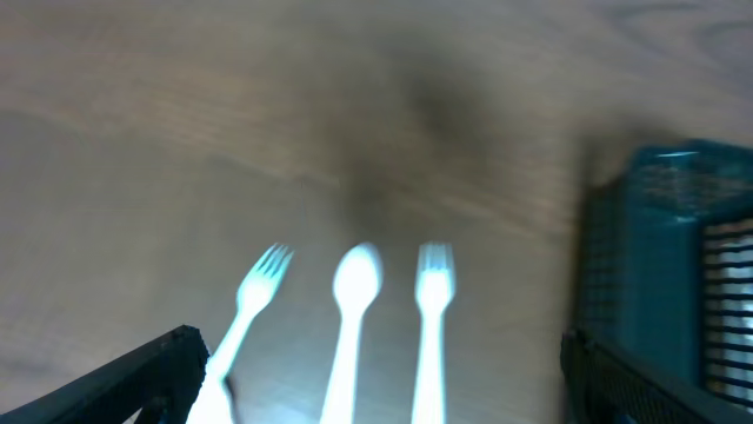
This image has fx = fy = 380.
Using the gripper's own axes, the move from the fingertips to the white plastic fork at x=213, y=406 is 12.4 cm left, 18.2 cm down and 11.9 cm forward.
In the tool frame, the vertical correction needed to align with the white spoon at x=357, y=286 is 11.5 cm down.
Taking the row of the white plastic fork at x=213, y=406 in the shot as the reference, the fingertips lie above it.
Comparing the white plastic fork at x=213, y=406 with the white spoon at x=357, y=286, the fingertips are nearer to the white spoon.
